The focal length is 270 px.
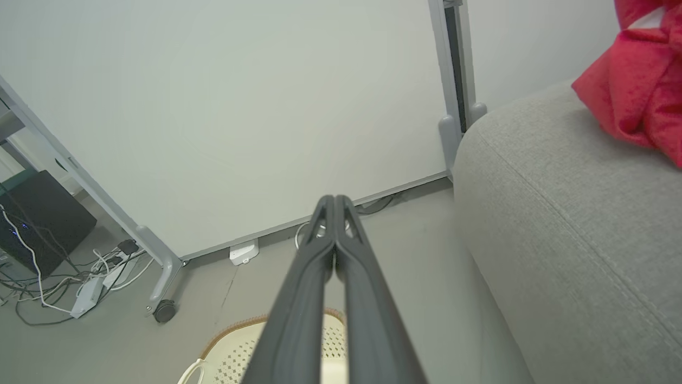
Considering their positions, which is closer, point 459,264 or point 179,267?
point 459,264

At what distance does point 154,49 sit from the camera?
0.544m

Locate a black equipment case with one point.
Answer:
[35, 219]

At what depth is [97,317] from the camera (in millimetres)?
916

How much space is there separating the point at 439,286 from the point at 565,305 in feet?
1.266

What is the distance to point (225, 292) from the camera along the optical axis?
0.795 meters

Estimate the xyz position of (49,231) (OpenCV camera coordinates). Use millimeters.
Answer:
(-1611, 218, 1361)

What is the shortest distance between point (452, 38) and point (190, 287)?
40.88 inches

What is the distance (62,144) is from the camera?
0.645 meters

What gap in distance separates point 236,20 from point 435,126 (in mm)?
514

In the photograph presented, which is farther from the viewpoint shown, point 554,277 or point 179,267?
point 179,267

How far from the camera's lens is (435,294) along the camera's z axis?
0.567 m

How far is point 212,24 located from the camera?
0.526 m

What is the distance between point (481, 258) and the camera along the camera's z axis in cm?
40.7

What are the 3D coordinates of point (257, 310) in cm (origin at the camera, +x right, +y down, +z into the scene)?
(-22.3, 31.4, 69.6)

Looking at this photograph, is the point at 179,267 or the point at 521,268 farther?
the point at 179,267

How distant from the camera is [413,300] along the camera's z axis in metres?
0.573

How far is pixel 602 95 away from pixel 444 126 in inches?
17.70
